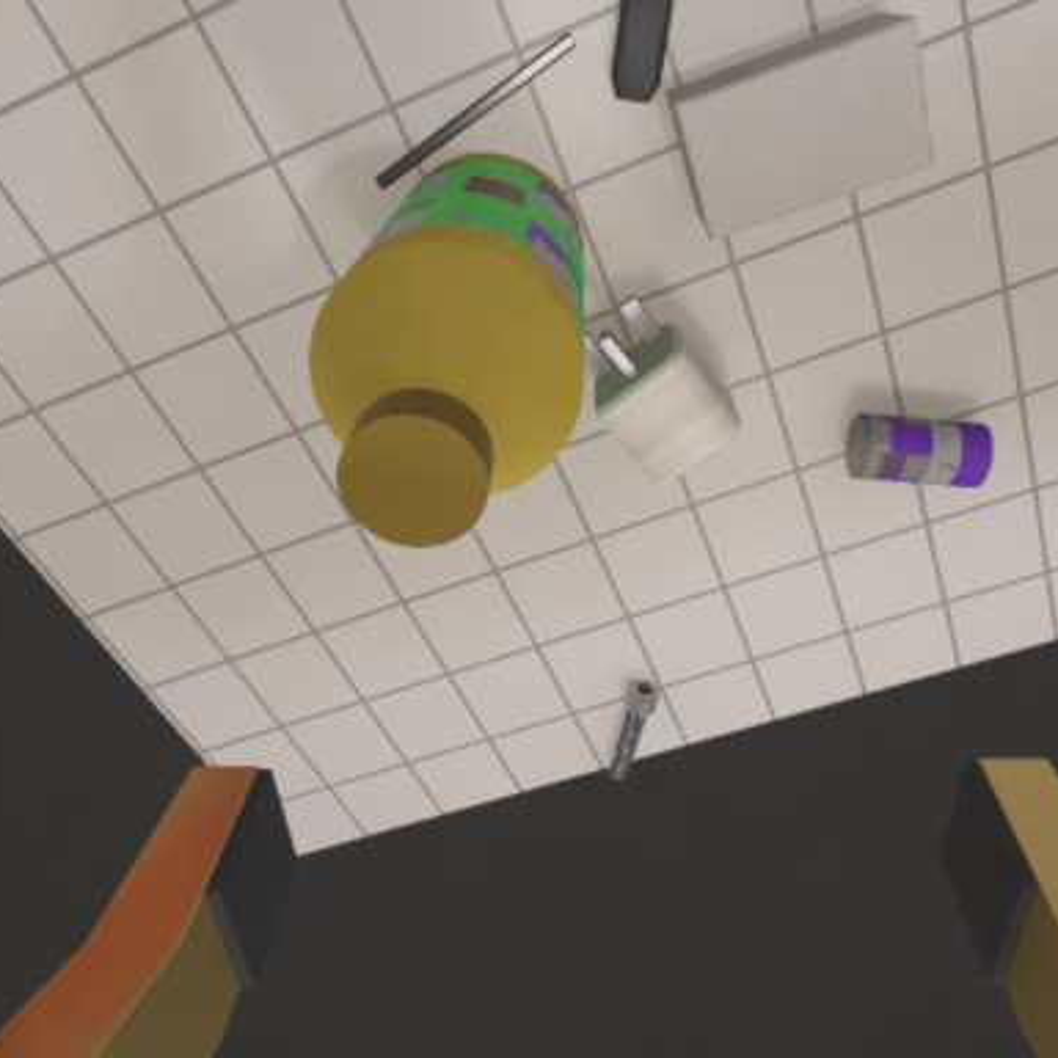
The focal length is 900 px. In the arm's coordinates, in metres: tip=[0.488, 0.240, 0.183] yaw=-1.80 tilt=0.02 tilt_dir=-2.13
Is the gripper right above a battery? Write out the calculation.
Battery: pixel (918, 450)
Spot straight below the gripper: (597, 312)
Offset right in the picture ≈ 0.121 m
Offset up in the picture ≈ -0.049 m
Picture right, in the arm's axes = (cos(yaw), sin(yaw)) = (cos(-1.80), sin(-1.80)) = (-0.227, -0.974)
Picture up, in the arm's axes = (-sin(yaw), cos(yaw)) = (0.974, -0.227)
Move = offset right · picture right + offset up · picture up = 0.121 · (-0.227, -0.974) + (-0.049) · (0.974, -0.227) = (-0.075, -0.107) m
New position = tip + move = (0.488, 0.240) + (-0.075, -0.107) = (0.413, 0.133) m
Length of the move = √((-0.075)² + (-0.107)²) = 0.131 m
Lined up (within 0.02 m)? 0.131 ≥ 0.02, so no
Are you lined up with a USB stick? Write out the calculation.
USB stick: pixel (640, 48)
Spot straight below the gripper: (597, 312)
Offset right in the picture ≈ 0.015 m
Offset up in the picture ≈ 0.089 m
Picture right, in the arm's axes = (cos(yaw), sin(yaw)) = (cos(-1.80), sin(-1.80)) = (-0.227, -0.974)
Picture up, in the arm's axes = (-sin(yaw), cos(yaw)) = (0.974, -0.227)
Move = offset right · picture right + offset up · picture up = 0.015 · (-0.227, -0.974) + 0.089 · (0.974, -0.227) = (0.083, -0.035) m
New position = tip + move = (0.488, 0.240) + (0.083, -0.035) = (0.571, 0.205) m
Length of the move = √(0.083² + (-0.035)²) = 0.090 m
Lined up (within 0.02 m)? 0.090 ≥ 0.02, so no
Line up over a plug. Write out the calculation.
Plug: pixel (659, 398)
Spot straight below the gripper: (597, 312)
Offset right in the picture ≈ 0.021 m
Offset up in the picture ≈ -0.019 m
Picture right, in the arm's axes = (cos(yaw), sin(yaw)) = (cos(-1.80), sin(-1.80)) = (-0.227, -0.974)
Picture up, in the arm's axes = (-sin(yaw), cos(yaw)) = (0.974, -0.227)
Move = offset right · picture right + offset up · picture up = 0.021 · (-0.227, -0.974) + (-0.019) · (0.974, -0.227) = (-0.023, -0.016) m
New position = tip + move = (0.488, 0.240) + (-0.023, -0.016) = (0.465, 0.224) m
Length of the move = √((-0.023)² + (-0.016)²) = 0.028 m
Lined up before moving (within 0.02 m)? 0.028 ≥ 0.02, so no
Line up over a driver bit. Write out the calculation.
Driver bit: pixel (478, 111)
Spot straight below the gripper: (597, 312)
Offset right in the picture ≈ -0.039 m
Offset up in the picture ≈ 0.071 m
Picture right, in the arm's axes = (cos(yaw), sin(yaw)) = (cos(-1.80), sin(-1.80)) = (-0.227, -0.974)
Picture up, in the arm's axes = (-sin(yaw), cos(yaw)) = (0.974, -0.227)
Move = offset right · picture right + offset up · picture up = -0.039 · (-0.227, -0.974) + 0.071 · (0.974, -0.227) = (0.078, 0.022) m
New position = tip + move = (0.488, 0.240) + (0.078, 0.022) = (0.566, 0.262) m
Length of the move = √(0.078² + 0.022²) = 0.081 m
Lined up before moving (within 0.02 m)? 0.081 ≥ 0.02, so no
